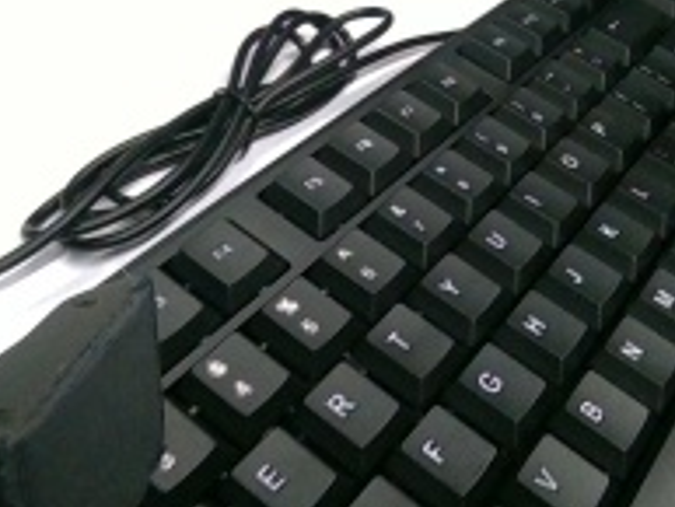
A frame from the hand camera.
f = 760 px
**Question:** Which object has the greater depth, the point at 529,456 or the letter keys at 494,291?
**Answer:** The letter keys at 494,291.

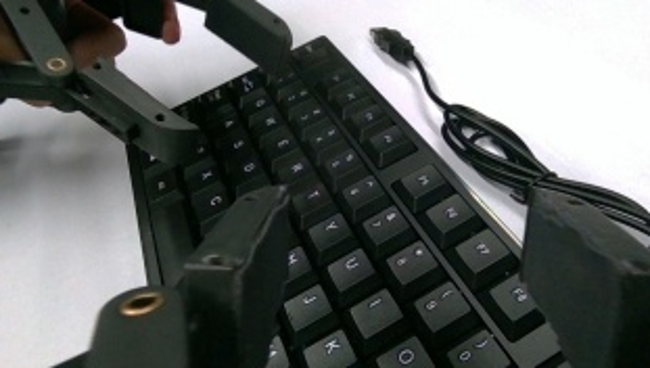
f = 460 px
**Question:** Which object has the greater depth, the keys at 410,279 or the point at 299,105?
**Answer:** The point at 299,105.

